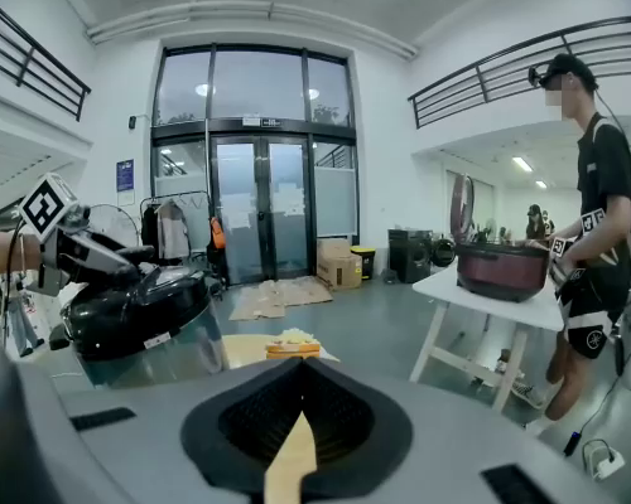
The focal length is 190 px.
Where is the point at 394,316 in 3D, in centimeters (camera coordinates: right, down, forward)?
(86.7, 70.1, 193.3)

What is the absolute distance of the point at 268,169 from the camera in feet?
9.663

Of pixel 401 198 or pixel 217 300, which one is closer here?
pixel 217 300

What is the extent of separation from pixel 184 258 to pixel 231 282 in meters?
0.859

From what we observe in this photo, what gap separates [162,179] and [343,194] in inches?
123.05

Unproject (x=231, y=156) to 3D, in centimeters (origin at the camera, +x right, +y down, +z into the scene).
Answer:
(-131.2, -152.9, 271.3)

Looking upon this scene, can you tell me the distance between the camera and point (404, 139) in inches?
134.78

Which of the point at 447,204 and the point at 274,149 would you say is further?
the point at 447,204

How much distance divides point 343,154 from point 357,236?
63.26 inches

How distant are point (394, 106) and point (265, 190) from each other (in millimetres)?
3132

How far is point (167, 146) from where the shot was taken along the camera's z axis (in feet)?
7.699

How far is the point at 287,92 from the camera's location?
2865 mm

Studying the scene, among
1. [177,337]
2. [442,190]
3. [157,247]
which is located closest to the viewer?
[177,337]

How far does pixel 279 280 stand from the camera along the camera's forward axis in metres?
3.225

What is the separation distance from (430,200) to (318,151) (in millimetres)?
2698

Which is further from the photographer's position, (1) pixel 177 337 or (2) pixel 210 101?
(2) pixel 210 101

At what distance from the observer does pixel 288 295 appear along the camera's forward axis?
8.454ft

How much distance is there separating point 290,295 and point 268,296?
0.317 meters

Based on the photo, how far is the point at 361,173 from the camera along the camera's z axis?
3.374 metres

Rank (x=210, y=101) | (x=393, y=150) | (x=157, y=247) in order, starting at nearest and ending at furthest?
1. (x=157, y=247)
2. (x=210, y=101)
3. (x=393, y=150)

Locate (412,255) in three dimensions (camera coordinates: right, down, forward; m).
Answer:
(1.527, 0.038, 2.847)

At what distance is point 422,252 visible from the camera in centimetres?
292.2

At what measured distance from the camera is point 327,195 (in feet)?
11.184
